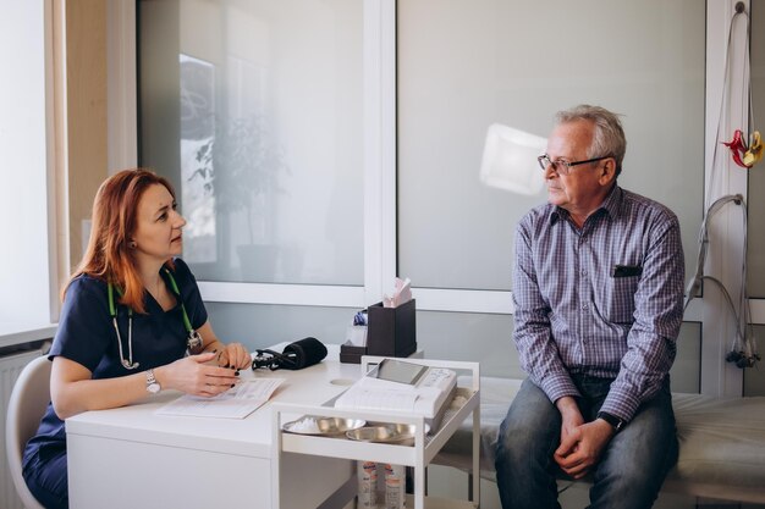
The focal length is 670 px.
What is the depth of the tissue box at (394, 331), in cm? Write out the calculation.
Endpoints: (405, 302), (405, 357)
Physical size ≈ 16.7 cm
Size in pixels = 357 - 302 = 55 px
Distance from the camera = focal length × physical size / size in pixels = 670 × 16.7 / 55 = 203.4 cm
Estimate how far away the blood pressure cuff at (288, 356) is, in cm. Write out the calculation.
Endpoints: (251, 366), (327, 348)
Physical size ≈ 22.9 cm
Size in pixels = √((327 - 251)² + (366 - 348)²) = 78 px
Distance from the camera = focal length × physical size / size in pixels = 670 × 22.9 / 78 = 196.7 cm
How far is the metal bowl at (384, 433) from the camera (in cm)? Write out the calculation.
Endpoints: (346, 432), (414, 435)
Physical size ≈ 14.0 cm
Size in pixels = √((414 - 346)² + (435 - 432)²) = 68 px
Distance from the camera = focal length × physical size / size in pixels = 670 × 14.0 / 68 = 137.9 cm
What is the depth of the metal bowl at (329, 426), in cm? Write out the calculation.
Endpoints: (284, 423), (362, 427)
Physical size ≈ 16.1 cm
Size in pixels = √((362 - 284)² + (427 - 423)²) = 78 px
Distance from the camera = focal length × physical size / size in pixels = 670 × 16.1 / 78 = 138.3 cm
